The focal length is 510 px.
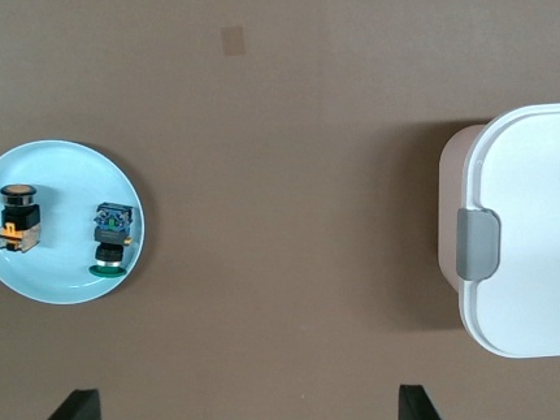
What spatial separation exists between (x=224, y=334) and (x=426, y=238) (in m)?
0.270

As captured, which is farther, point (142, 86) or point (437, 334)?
point (437, 334)

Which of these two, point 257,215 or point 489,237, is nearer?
point 489,237

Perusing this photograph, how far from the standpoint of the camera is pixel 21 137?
548 mm

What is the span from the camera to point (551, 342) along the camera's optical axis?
46.4 cm

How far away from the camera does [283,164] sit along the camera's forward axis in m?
0.572

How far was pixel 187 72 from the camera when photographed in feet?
1.786

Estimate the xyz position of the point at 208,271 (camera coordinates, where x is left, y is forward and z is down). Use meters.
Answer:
(0.084, 0.593, 0.071)

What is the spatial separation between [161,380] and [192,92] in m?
0.347

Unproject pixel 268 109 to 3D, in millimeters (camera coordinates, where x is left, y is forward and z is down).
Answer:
(13, 558, -111)

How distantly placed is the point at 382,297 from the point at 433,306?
0.216 feet

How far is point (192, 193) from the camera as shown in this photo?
1.878 ft

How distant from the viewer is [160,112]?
0.552 m

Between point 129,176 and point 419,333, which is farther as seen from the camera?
point 419,333

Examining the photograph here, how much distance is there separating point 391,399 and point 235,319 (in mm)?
229

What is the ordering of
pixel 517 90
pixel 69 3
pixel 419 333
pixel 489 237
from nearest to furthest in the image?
1. pixel 489 237
2. pixel 69 3
3. pixel 517 90
4. pixel 419 333

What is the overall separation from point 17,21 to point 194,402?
1.569 ft

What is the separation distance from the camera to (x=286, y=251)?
59.4 cm

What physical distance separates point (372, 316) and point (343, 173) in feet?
0.595

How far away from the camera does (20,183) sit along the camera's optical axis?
55.5 centimetres

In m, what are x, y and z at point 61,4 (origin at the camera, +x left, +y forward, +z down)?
(0.228, 0.522, -0.214)

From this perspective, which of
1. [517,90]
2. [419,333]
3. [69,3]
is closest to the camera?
[69,3]

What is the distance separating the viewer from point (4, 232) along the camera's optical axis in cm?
52.8
